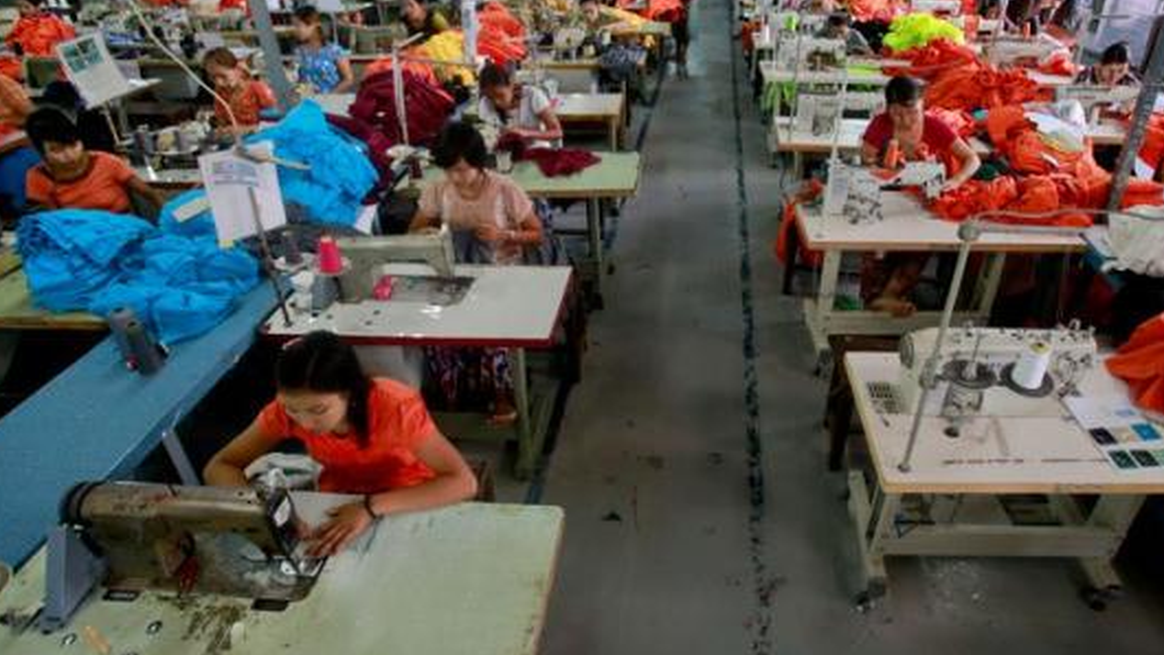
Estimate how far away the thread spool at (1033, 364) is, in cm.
235.4
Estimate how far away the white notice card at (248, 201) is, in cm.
234.0
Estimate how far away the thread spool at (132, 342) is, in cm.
250.8
